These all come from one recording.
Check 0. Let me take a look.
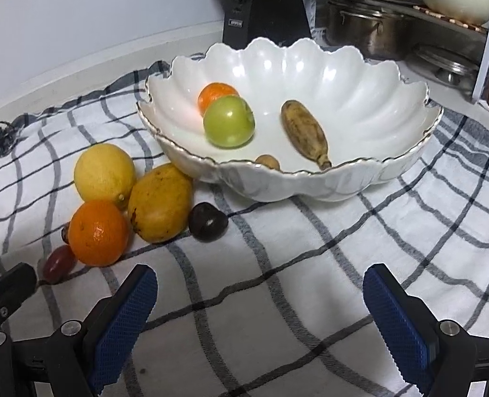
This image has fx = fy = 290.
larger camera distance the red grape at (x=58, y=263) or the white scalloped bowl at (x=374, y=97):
the white scalloped bowl
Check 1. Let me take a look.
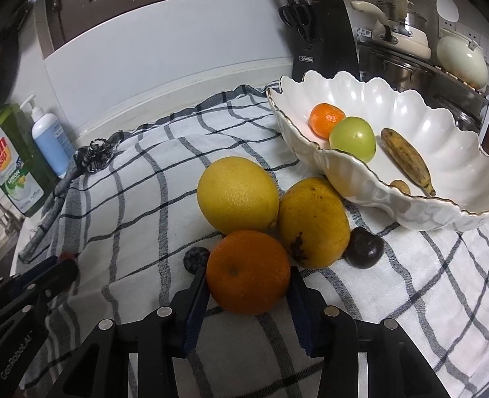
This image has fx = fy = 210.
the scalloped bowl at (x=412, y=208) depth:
9.1 cm
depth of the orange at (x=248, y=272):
9.5 cm
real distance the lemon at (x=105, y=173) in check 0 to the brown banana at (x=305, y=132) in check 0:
17.3 cm
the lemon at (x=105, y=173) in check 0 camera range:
20.7 cm
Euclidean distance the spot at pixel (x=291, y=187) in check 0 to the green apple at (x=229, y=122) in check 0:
10.3 cm
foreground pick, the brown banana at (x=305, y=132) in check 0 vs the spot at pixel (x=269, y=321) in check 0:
the spot at pixel (x=269, y=321) in check 0
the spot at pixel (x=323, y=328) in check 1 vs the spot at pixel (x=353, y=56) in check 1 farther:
the spot at pixel (x=353, y=56) in check 1
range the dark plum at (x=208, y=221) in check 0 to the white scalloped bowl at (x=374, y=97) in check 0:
24.8 cm
